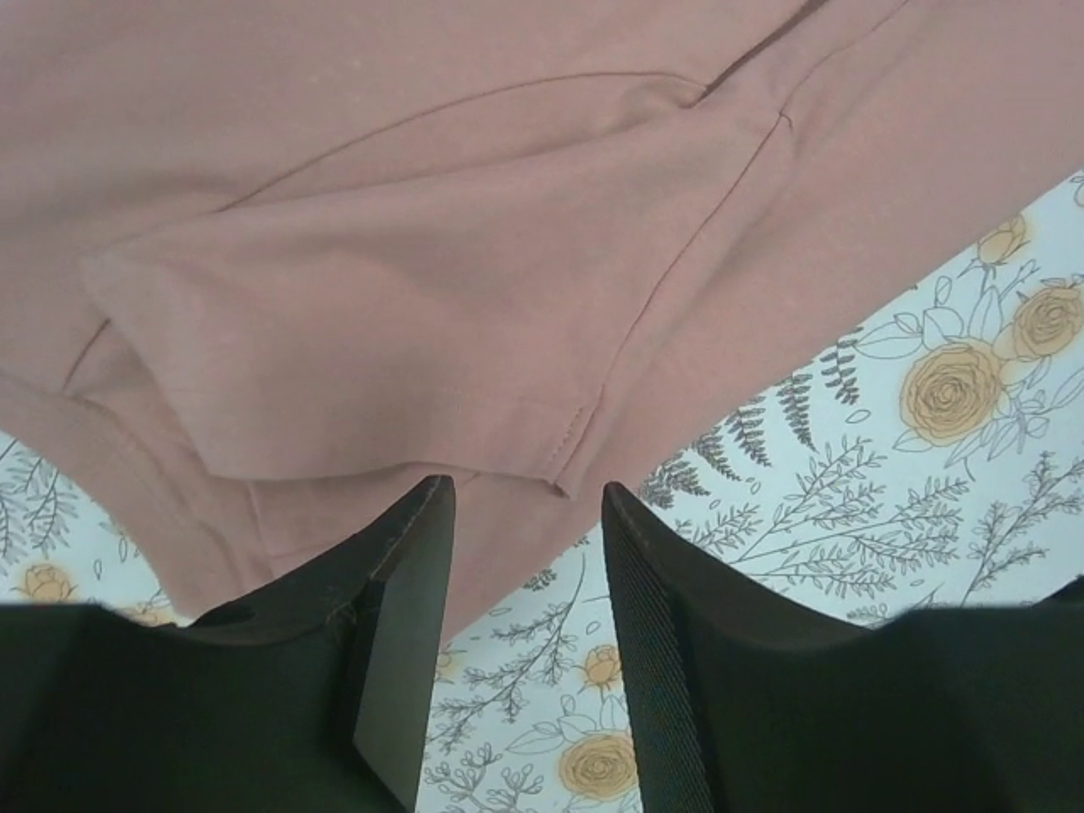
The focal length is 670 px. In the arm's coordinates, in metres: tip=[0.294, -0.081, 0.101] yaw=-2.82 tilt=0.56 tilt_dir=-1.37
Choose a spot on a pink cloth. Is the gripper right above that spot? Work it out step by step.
Pink cloth: at (336, 249)
Where the gripper would land: (508, 395)
Error right in the picture ≈ -0.052 m
Error up in the picture ≈ 0.048 m
Picture right, in the arm's axes = (cos(yaw), sin(yaw)) = (cos(-2.82), sin(-2.82)) = (-0.949, -0.316)
Picture up, in the arm's axes = (-sin(yaw), cos(yaw)) = (0.316, -0.949)
Move = error right · picture right + error up · picture up = -0.052 · (-0.949, -0.316) + 0.048 · (0.316, -0.949) = (0.065, -0.029) m
Goal = tip + move = (0.294, -0.081) + (0.065, -0.029) = (0.359, -0.110) m
Distance to move = √(0.065² + (-0.029)²) = 0.071 m
Lined up (within 0.02 m)? 0.071 ≥ 0.02, so no
